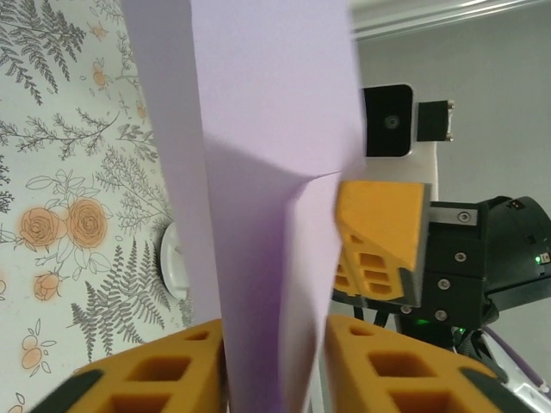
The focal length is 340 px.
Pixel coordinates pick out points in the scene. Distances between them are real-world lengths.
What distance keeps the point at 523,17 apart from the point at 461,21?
105 mm

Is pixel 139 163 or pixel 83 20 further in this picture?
pixel 139 163

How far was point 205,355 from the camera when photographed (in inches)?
2.74

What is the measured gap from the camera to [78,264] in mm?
252

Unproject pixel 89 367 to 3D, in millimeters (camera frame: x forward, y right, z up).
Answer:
(66, -36, -32)

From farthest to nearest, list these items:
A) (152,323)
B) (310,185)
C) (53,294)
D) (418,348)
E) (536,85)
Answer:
1. (536,85)
2. (152,323)
3. (53,294)
4. (310,185)
5. (418,348)

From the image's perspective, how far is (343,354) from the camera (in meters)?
0.07

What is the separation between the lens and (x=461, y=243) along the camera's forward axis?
0.17 m

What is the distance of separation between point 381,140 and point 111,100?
244 mm

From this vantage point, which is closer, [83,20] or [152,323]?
[83,20]

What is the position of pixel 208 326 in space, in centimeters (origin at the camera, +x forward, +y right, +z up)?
(8.4, -1.6, -3.0)

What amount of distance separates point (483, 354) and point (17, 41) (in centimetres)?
41.3

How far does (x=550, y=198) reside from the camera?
628 mm

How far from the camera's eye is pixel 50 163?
0.24 meters

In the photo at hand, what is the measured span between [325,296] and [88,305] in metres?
0.22

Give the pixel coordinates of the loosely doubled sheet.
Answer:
[258, 172]

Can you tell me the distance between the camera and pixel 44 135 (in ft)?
0.77

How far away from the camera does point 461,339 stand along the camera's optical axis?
25.4 cm
